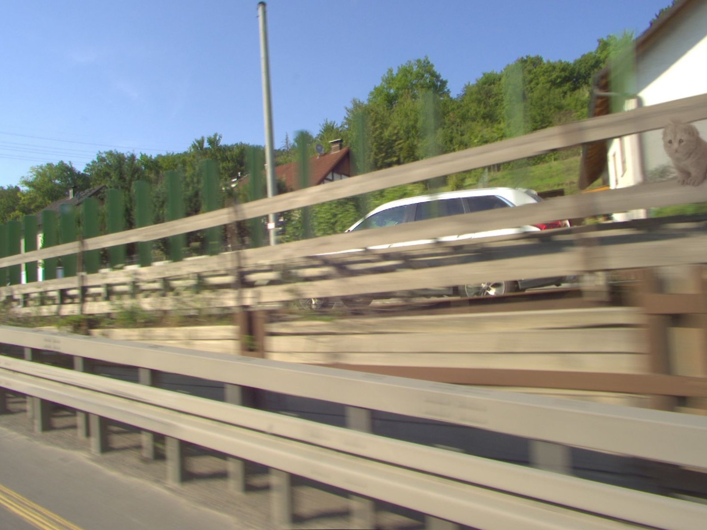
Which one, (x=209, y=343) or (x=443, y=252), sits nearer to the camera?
(x=443, y=252)

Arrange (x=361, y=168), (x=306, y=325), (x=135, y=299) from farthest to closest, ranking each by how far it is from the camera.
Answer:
(x=135, y=299)
(x=361, y=168)
(x=306, y=325)

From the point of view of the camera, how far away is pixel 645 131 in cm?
268

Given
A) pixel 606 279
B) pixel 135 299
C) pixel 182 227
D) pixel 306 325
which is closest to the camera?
pixel 606 279

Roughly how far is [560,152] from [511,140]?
33cm

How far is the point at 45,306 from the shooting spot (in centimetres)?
709

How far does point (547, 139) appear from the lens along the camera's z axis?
2.97 m

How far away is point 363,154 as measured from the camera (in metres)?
3.91

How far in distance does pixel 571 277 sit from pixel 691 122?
107 cm

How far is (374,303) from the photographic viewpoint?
351cm

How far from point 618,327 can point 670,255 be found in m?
0.49

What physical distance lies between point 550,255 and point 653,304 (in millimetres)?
864

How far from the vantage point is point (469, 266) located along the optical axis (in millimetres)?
3513

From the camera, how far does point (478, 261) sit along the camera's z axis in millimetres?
3476

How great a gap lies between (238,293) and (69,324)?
2750 millimetres

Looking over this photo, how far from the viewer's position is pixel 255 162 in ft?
14.9

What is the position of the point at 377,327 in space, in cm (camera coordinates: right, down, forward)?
(18, 46, 328)

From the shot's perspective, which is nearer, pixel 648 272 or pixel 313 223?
pixel 648 272

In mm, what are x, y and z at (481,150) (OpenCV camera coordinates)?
(922, -796, 3199)

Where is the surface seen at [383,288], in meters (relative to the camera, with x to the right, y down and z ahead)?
(0.23, 0.18, 3.48)

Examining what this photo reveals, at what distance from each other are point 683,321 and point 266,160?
3.87m

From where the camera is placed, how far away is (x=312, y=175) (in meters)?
4.33

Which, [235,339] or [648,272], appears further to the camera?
[235,339]
